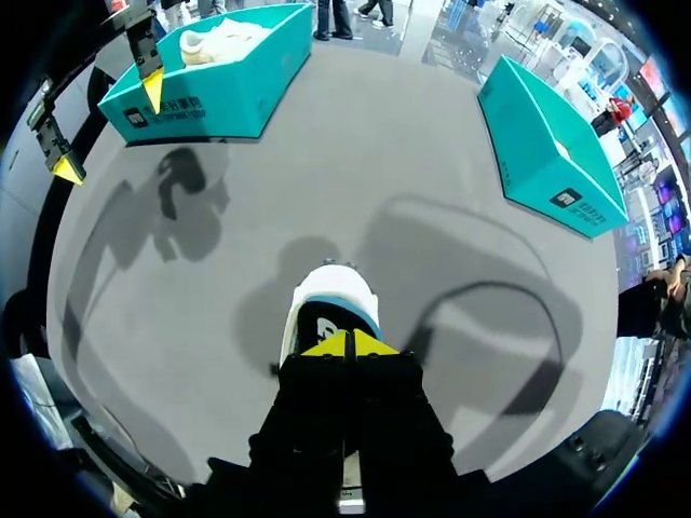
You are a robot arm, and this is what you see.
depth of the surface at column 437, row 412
0.225 m
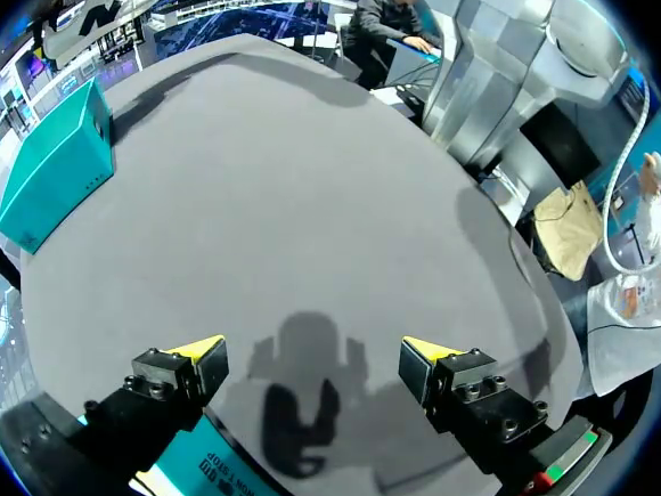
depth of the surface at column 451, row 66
0.542 m
